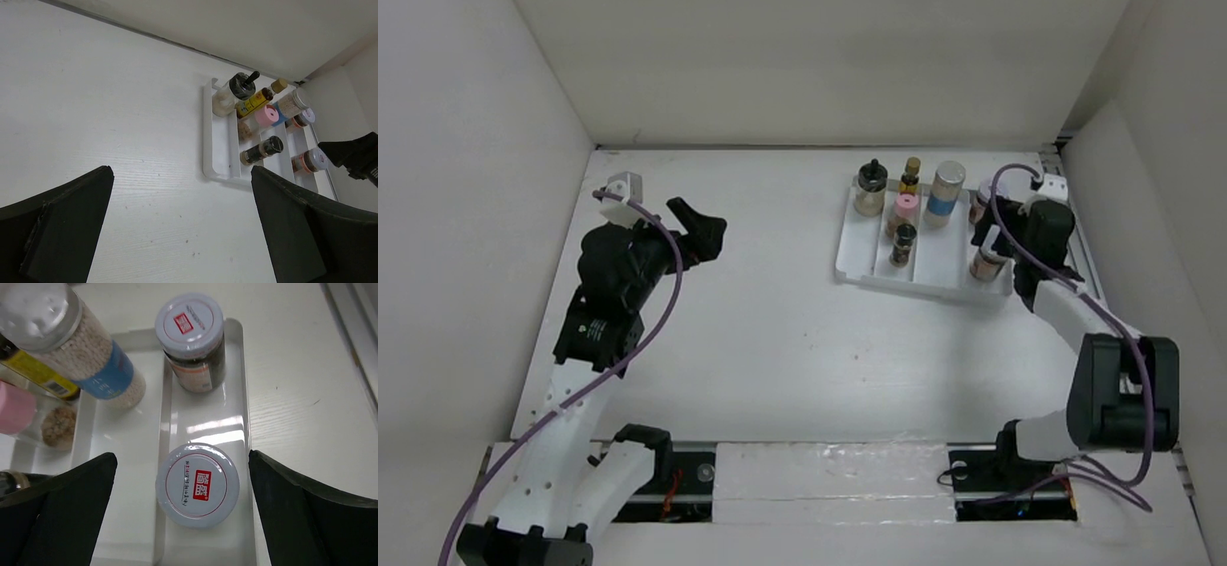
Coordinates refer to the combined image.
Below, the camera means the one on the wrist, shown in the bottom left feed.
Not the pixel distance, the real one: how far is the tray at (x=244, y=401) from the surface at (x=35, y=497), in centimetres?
About 21.6 centimetres.
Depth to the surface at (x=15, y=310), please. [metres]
About 0.150 metres.
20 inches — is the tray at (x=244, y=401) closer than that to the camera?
Yes.
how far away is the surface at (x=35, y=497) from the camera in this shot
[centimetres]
About 7.7 centimetres.
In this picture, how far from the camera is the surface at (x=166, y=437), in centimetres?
About 26.1 centimetres.
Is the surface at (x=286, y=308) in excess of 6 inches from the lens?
Yes.
